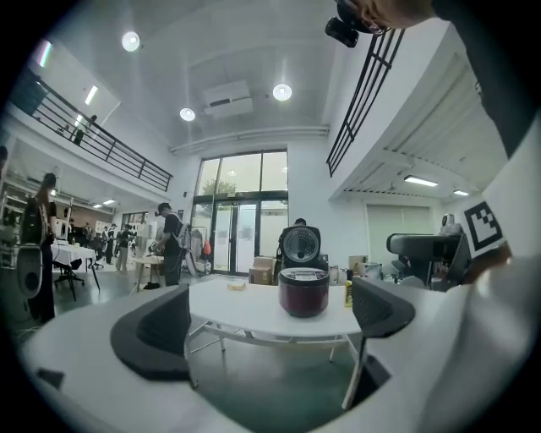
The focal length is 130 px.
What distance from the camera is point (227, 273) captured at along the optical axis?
150.61 inches

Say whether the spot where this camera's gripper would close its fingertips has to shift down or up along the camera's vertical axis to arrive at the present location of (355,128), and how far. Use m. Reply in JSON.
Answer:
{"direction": "up", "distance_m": 1.921}

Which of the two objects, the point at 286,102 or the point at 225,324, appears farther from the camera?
the point at 286,102

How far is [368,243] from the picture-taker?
318.9 cm

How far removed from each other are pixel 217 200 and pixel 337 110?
4768mm

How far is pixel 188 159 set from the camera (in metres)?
4.59

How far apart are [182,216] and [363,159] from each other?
213.47 inches

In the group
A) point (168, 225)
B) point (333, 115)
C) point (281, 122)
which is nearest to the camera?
point (168, 225)

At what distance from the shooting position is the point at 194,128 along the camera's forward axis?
13.420 feet

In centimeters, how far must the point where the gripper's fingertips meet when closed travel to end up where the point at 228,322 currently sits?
52.3

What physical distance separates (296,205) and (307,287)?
339.4cm

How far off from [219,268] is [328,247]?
3484 mm

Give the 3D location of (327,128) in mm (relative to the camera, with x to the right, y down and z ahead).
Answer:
(1839, -3081, 3581)

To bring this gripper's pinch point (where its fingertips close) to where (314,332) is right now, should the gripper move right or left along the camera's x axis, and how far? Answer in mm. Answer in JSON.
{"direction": "right", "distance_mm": 145}

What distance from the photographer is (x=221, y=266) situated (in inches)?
153.51

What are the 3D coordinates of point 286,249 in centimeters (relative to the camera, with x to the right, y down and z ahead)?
(8.8, 21.1, 85.0)

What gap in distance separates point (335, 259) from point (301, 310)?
10.950 ft

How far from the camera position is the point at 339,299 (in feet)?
2.11

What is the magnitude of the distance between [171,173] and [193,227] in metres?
2.79

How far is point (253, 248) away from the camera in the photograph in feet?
12.77

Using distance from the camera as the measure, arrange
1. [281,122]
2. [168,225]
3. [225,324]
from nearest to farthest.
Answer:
[225,324] < [168,225] < [281,122]

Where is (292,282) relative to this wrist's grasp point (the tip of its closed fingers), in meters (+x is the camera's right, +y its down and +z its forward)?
(0.071, 0.209, 0.385)

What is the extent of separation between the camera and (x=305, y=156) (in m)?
3.97

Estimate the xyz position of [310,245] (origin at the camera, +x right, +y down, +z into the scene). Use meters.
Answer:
(0.255, 0.182, 0.838)

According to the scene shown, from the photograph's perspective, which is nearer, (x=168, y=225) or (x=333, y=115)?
(x=168, y=225)

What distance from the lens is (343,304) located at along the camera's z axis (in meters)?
0.57

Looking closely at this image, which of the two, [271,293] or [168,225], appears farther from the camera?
[168,225]
